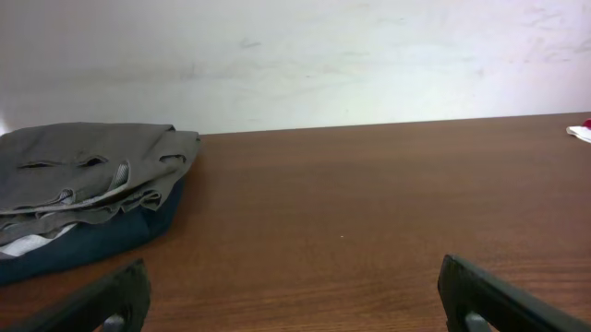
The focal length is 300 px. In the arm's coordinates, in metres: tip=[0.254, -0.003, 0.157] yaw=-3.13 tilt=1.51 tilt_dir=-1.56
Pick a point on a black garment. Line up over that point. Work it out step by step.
Black garment: pixel (90, 243)
Going straight down, the gripper lands: below the picture
Offset right in the picture ≈ -0.211 m
Offset up in the picture ≈ 0.155 m
Picture right, in the arm's axes = (cos(yaw), sin(yaw)) = (cos(-3.13), sin(-3.13)) = (-1.000, -0.012)
Picture up, in the arm's axes = (-sin(yaw), cos(yaw)) = (0.012, -1.000)
Move = offset right × picture right + offset up × picture up = -0.211 × (-1.000, -0.012) + 0.155 × (0.012, -1.000) = (0.213, -0.152) m
Goal = tip + move = (0.254, -0.003) + (0.213, -0.152) = (0.467, -0.155) m
Length of the move = √(0.213² + (-0.152)²) = 0.262 m
Lined up to begin with (within 0.02 m)? 0.262 ≥ 0.02, so no
